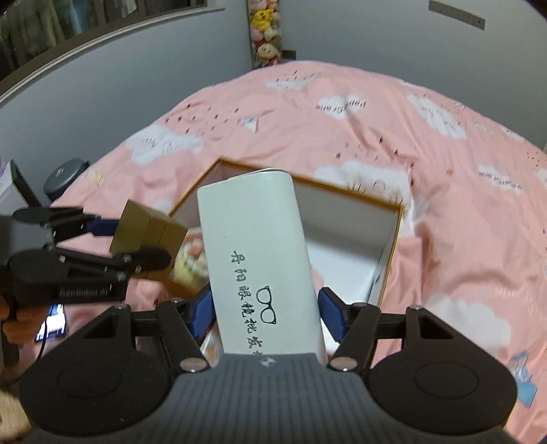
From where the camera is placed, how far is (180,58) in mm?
1376

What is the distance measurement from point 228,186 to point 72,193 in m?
0.52

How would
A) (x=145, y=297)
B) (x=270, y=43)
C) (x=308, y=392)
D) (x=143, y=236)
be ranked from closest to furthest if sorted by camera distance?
(x=308, y=392), (x=143, y=236), (x=145, y=297), (x=270, y=43)

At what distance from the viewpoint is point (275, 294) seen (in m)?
0.12

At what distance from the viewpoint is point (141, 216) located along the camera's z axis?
0.618ft

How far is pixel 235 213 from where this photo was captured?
0.422 feet

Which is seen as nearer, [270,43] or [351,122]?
[351,122]

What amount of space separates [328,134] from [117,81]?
1.29m

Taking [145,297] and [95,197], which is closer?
[145,297]

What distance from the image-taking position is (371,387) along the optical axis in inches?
1.81

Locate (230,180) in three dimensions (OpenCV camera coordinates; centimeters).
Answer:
(-2.2, -2.7, 13.2)

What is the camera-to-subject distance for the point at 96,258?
0.14 meters

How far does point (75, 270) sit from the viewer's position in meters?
0.12

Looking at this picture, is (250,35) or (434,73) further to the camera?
(250,35)

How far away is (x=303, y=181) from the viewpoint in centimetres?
37.0

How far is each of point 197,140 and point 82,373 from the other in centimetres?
65.7

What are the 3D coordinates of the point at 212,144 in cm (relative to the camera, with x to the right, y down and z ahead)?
(-15.0, -22.2, 61.7)

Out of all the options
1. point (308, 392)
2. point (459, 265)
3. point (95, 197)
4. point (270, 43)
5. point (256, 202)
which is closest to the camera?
point (308, 392)

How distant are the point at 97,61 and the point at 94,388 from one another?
1.58m

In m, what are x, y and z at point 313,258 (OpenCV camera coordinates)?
(0.068, 0.045, 0.404)

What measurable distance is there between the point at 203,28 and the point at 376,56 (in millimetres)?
1284

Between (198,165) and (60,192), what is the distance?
835 millimetres

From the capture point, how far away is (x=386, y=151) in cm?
55.2
